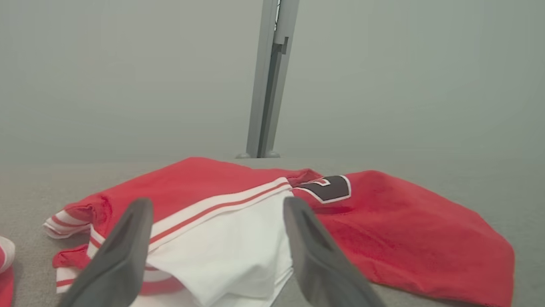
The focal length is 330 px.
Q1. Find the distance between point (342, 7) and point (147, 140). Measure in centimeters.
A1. approx. 49.1 cm

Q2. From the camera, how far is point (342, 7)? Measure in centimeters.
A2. approx. 69.3 cm

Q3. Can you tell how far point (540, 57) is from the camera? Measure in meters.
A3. approx. 0.877 m

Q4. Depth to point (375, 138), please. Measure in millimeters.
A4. approx. 861 mm

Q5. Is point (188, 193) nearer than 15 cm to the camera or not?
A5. nope

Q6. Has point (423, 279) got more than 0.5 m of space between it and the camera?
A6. nope

